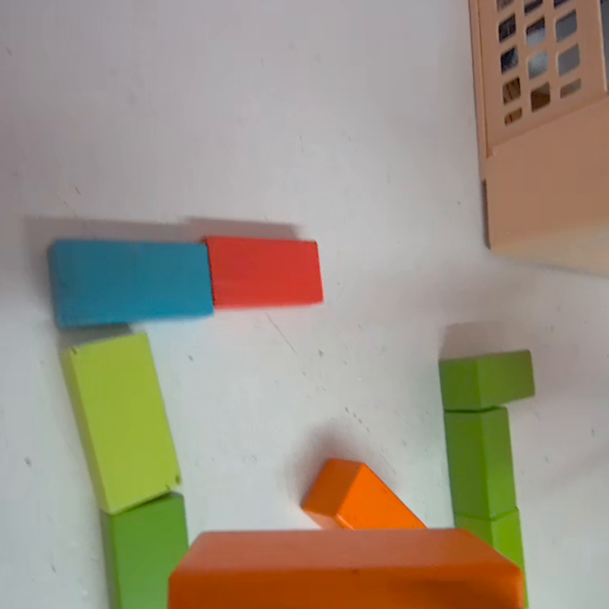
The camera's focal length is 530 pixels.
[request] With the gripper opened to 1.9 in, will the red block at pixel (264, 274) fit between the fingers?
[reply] yep
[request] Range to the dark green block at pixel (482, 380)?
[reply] 12.6 in
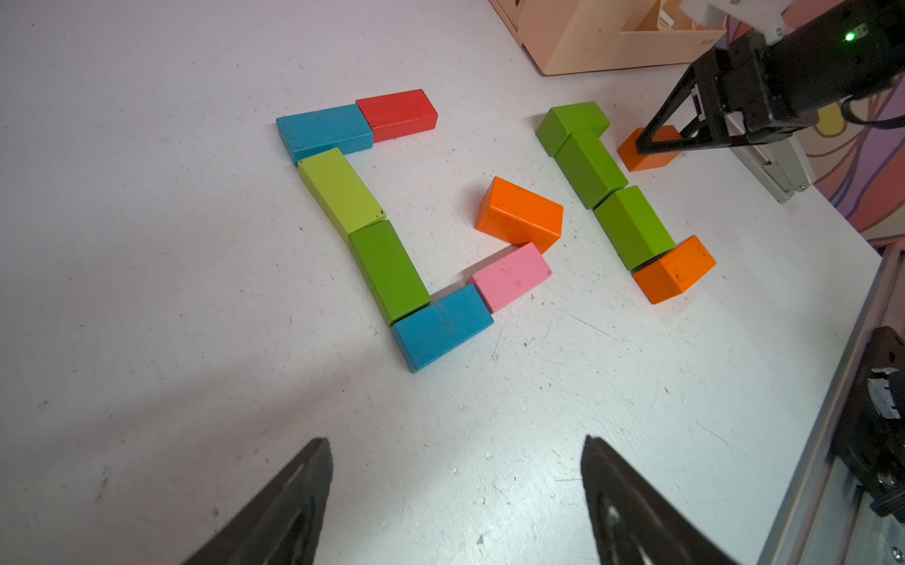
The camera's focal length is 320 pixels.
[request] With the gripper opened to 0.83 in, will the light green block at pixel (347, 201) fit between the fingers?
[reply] nope
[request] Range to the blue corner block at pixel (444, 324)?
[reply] 7.7 in
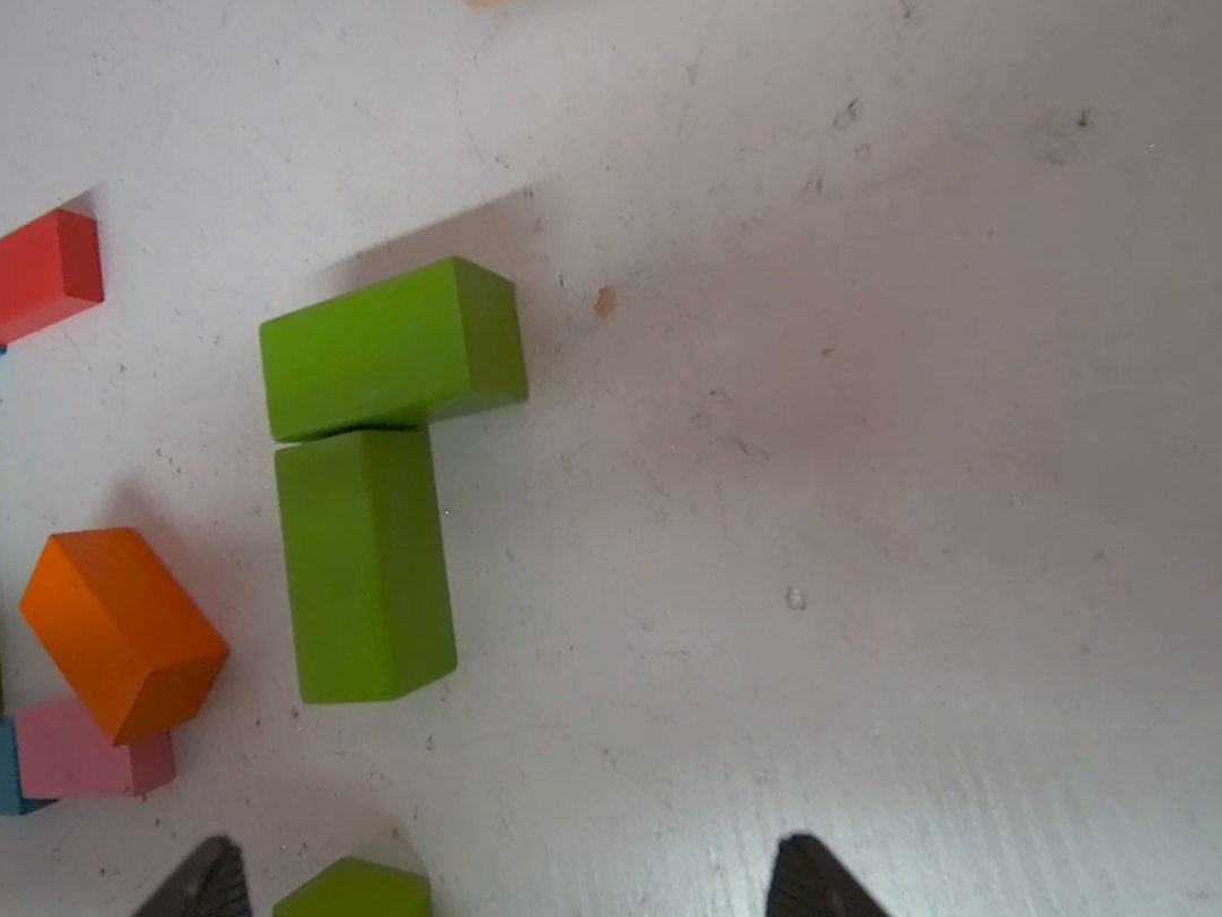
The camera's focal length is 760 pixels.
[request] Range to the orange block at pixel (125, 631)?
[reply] 8.9 in
